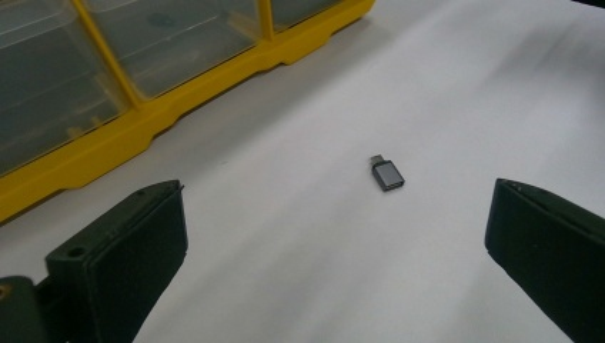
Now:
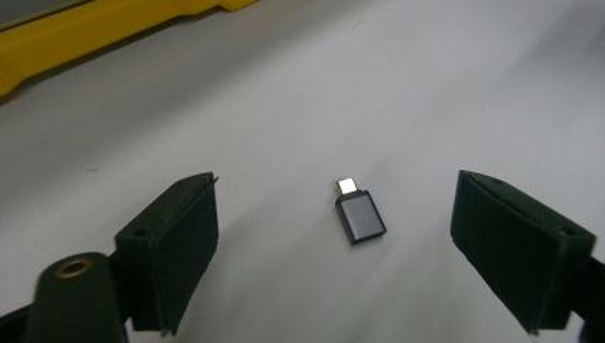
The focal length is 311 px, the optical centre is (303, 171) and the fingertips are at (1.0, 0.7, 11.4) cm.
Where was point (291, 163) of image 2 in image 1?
[341, 149]
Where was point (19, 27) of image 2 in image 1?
[169, 93]
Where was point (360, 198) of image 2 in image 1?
[386, 164]
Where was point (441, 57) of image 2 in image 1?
[433, 79]
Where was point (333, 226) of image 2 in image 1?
[371, 182]
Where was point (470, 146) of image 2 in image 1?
[457, 132]
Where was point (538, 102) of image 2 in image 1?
[505, 102]
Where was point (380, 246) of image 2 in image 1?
[402, 191]
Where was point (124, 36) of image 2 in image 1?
[227, 87]
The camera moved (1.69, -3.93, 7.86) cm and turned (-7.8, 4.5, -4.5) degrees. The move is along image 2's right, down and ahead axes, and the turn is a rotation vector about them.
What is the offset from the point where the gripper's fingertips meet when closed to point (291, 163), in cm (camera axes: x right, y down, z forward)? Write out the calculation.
Match in image 1: (341, 149)
Lens distortion: small
Corrected for the turn = (341, 149) rotated by (7.8, -4.5, 4.5) degrees = (320, 108)
Shift in y = 108 - 163 = -55 px
Pixels from centre = 108 - 171 = -63 px
Depth = (focal length * move down - pixels from centre * move ahead) / shift = (311 * (-3.93) - (-63) * 7.86) / (-55) = (-1222.23 - (-495.18)) / (-55) = -727.05 / (-55) = 13.2 cm
Right of the camera = (x - centre x) * depth / focal length = (291 - 303) * 13.2 / 311 = -0.5 cm
Down from the camera = (y - centre y) * depth / focal length = (163 - 171) * 13.2 / 311 = -0.3 cm
Offset = (right, down, depth) - fingertips = (-0.5, -0.3, 13.2) - (1.0, 0.7, 11.4) = (-1.5, -1.0, 1.8) cm
Would the fingertips close on that exact spot? no
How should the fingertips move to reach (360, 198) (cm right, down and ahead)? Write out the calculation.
Match in image 1: (386, 164)
Lens distortion: small
Corrected for the turn = (386, 164) rotated by (7.8, -4.5, 4.5) degrees = (363, 127)
Shift in y = 127 - 198 = -71 px
Pixels from centre = 127 - 171 = -44 px
Depth = (focal length * move down - pixels from centre * move ahead) / shift = (311 * (-3.93) - (-44) * 7.86) / (-71) = (-1222.23 - (-345.84)) / (-71) = -876.39 / (-71) = 12.3 cm
Right of the camera = (x - centre x) * depth / focal length = (360 - 303) * 12.3 / 311 = 2.3 cm
Down from the camera = (y - centre y) * depth / focal length = (198 - 171) * 12.3 / 311 = 1.1 cm
Offset = (right, down, depth) - fingertips = (2.3, 1.1, 12.3) - (1.0, 0.7, 11.4) = (1.3, 0.4, 0.9) cm
Would the fingertips close on that exact spot? maybe
